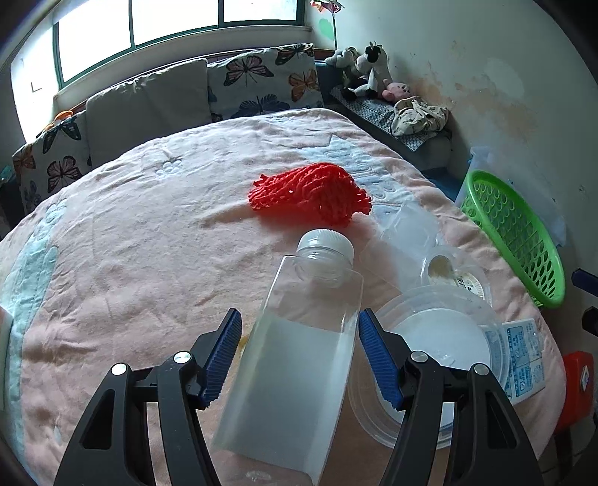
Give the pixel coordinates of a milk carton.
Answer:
(523, 355)

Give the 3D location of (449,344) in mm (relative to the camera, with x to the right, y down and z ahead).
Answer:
(88, 53, 106)

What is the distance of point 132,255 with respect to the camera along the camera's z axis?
0.18 metres

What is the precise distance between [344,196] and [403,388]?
0.15 metres

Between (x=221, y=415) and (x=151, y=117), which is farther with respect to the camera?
(x=151, y=117)

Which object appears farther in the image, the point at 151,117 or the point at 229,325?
the point at 151,117

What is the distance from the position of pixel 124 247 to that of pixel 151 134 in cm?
82.6

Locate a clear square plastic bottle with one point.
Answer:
(299, 337)

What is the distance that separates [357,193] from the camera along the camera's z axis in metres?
0.18

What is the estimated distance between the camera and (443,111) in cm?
74.4

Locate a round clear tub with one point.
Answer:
(437, 359)

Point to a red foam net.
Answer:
[310,193]

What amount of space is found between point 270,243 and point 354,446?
0.17 metres

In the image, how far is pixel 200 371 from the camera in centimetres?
6.8

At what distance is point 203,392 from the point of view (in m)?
0.06

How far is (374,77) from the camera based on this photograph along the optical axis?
860 mm

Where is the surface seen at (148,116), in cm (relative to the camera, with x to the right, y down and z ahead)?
(-60.5, -55.9, 66.0)

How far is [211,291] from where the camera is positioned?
0.16 m

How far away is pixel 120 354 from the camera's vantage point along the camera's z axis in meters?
0.12

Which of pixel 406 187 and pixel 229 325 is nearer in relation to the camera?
pixel 229 325

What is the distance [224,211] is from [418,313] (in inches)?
7.39
